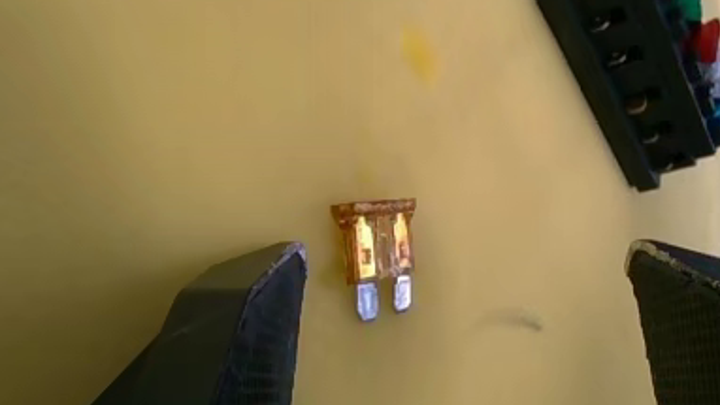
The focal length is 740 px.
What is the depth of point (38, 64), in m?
0.075
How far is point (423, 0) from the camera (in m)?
0.146
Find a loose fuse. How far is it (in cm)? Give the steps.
Position in the image: (377, 247)
Edge pixels: (371, 200), (398, 311)
Size in the image = √((398 - 371)² + (311 - 200)²) = 114 px
Actual size ≈ 1.8 cm
Depth = focal length · actual size / size in the image = 740 · 1.8 / 114 = 11.7 cm
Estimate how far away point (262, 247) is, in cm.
9.6
